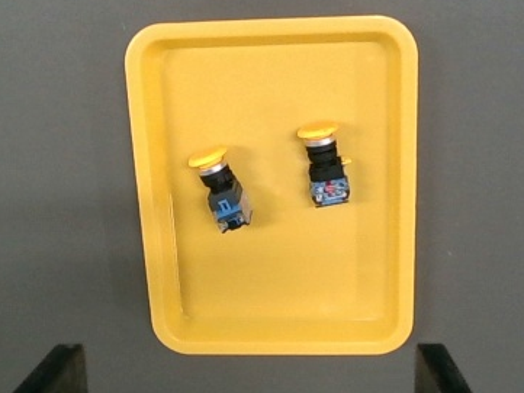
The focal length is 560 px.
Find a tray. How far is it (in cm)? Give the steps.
Location: (309, 280)
Edges: (271, 19), (271, 353)
Size in pixels = 353 − 19 = 334 px
True size ≈ 33.4 cm
Distance from the camera = focal length × true size / size in pixels = 560 × 33.4 / 334 = 56.0 cm
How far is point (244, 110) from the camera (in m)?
0.547
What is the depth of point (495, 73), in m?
0.522
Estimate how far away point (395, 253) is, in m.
0.557
